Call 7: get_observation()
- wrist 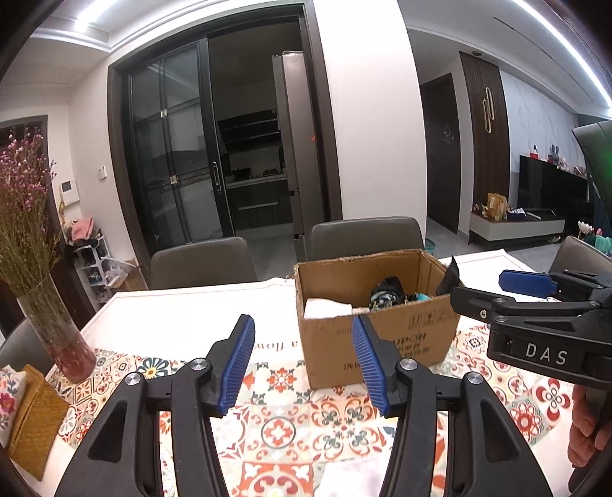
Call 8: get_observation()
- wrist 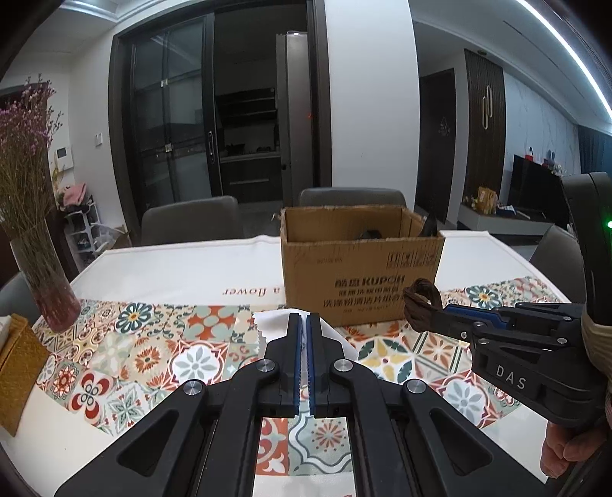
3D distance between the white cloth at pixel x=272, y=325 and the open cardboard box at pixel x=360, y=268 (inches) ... 8.0
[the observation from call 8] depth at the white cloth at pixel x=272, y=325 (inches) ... 5.1
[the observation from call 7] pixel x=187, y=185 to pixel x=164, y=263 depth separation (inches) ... 29.3
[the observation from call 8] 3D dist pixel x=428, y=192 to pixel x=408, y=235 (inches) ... 129.4
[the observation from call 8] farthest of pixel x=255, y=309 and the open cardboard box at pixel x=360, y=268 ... pixel x=255, y=309
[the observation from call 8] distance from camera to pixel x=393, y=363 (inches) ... 11.6
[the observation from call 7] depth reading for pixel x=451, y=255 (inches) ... 84.2
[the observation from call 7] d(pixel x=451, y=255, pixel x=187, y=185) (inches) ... 99.0
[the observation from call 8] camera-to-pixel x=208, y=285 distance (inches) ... 19.0
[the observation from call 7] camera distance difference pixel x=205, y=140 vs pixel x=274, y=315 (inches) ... 30.2
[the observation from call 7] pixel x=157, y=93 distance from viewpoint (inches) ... 43.9
